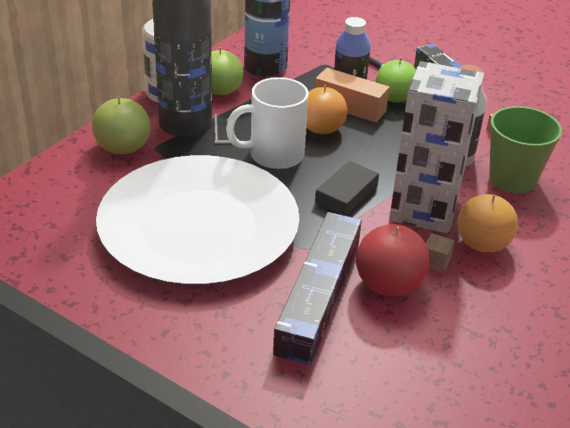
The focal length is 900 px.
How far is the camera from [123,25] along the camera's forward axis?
1.553 metres

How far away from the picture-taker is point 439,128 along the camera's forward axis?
1.027 meters

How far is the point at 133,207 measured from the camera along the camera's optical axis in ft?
3.653

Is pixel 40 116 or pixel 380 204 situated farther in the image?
pixel 40 116

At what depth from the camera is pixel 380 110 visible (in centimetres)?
130.1

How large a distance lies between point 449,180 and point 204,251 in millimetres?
303

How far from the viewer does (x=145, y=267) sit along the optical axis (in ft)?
3.344

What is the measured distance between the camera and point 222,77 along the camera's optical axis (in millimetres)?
1301

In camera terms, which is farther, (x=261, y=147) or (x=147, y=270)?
(x=261, y=147)

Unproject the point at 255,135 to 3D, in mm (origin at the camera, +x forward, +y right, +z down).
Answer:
(1191, -40, -105)

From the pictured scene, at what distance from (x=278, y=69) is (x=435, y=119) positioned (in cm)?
41.9

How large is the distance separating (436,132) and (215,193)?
0.976 ft

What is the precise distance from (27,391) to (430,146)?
0.525 meters

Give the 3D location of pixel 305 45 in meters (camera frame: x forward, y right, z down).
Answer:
(1.475, 0.034, -0.278)

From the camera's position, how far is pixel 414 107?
101.9cm

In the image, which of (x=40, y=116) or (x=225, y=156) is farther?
(x=40, y=116)

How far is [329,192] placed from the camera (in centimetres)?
113.4
